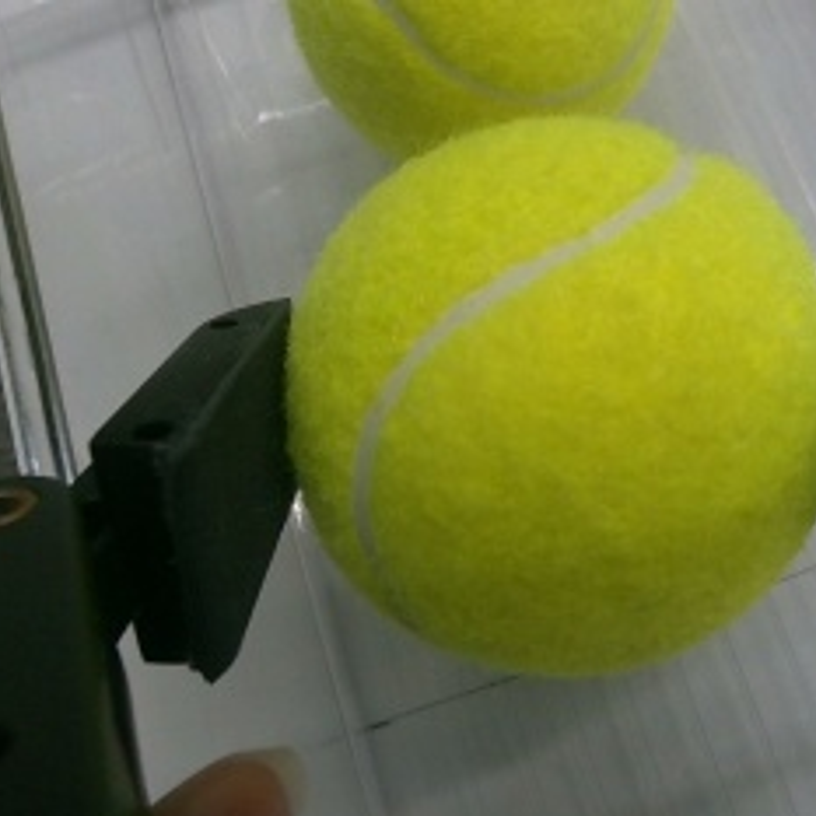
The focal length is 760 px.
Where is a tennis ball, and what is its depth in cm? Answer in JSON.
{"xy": [562, 351], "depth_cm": 7.6}
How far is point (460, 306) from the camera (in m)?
0.078
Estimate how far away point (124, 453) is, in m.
0.073
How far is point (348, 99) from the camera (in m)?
0.128
